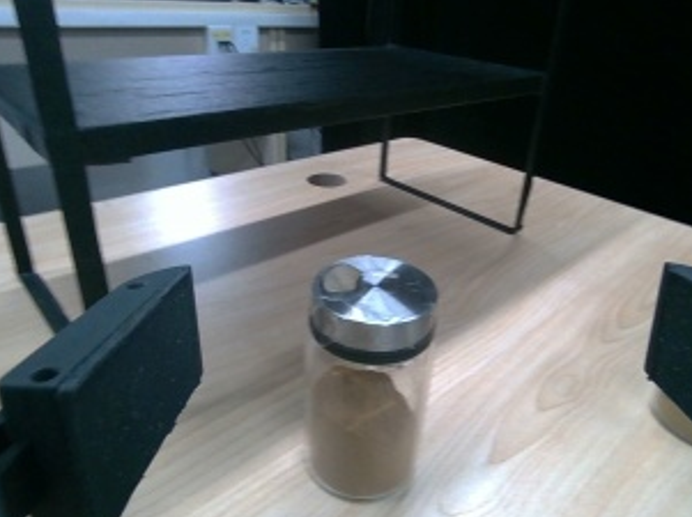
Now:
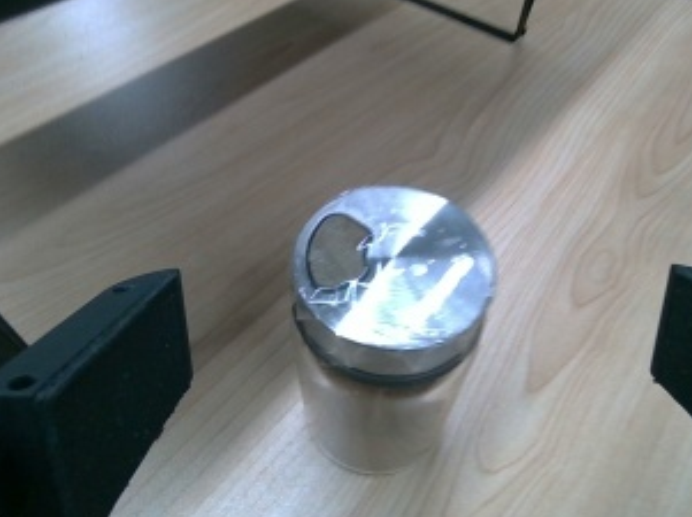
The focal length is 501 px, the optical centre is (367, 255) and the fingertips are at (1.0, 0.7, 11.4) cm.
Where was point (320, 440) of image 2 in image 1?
[313, 464]
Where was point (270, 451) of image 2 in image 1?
[273, 472]
